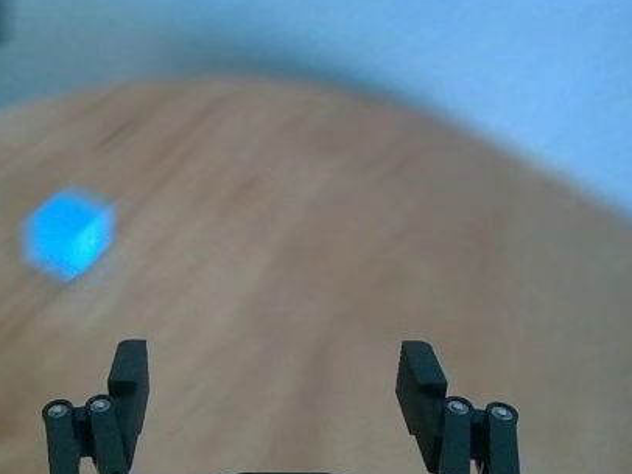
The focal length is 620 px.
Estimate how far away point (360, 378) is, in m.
0.318
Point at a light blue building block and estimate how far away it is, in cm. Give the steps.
Pixel: (66, 235)
Edges: (48, 271), (86, 195)
Apparent size = √((86 − 48)² + (271 − 195)²) = 85 px
Real size ≈ 4.8 cm
Distance from the camera = focal length × real size ÷ apparent size = 620 × 4.8 ÷ 85 = 35.0 cm
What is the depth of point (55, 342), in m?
0.308
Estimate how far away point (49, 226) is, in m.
0.325
